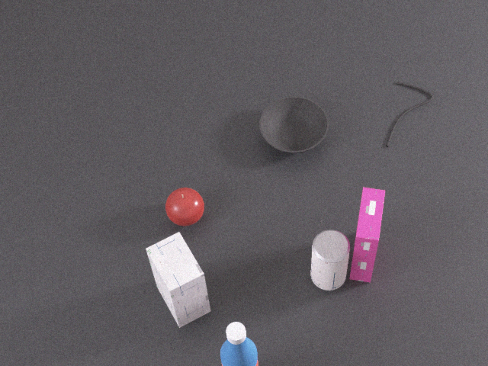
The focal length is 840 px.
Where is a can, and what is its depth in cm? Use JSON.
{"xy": [329, 259], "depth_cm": 146.7}
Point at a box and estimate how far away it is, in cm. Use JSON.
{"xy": [179, 279], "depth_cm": 141.8}
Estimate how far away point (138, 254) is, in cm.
162.5
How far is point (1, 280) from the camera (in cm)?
160.8
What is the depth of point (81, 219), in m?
1.671
